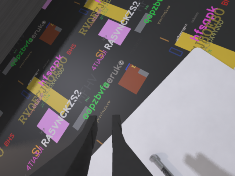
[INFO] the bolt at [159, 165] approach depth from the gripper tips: 10.8 centimetres.
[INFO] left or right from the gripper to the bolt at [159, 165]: Right.
